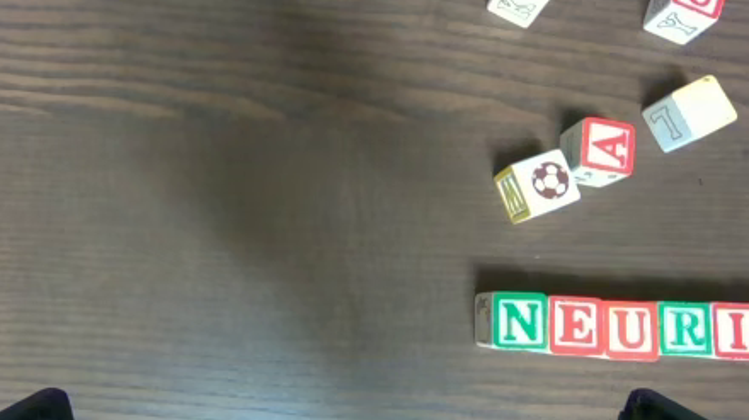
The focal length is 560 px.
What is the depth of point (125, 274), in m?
0.30
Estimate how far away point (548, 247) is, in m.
0.32
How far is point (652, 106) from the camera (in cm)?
33.2
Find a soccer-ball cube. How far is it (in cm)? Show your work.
Position in the image: (542, 186)
Endpoints: (501, 200), (569, 172)
Apparent size = √((569 − 501)² + (200 − 172)²) = 74 px
Actual size ≈ 3.9 cm
Depth = focal length × actual size / apparent size = 560 × 3.9 / 74 = 29.5 cm
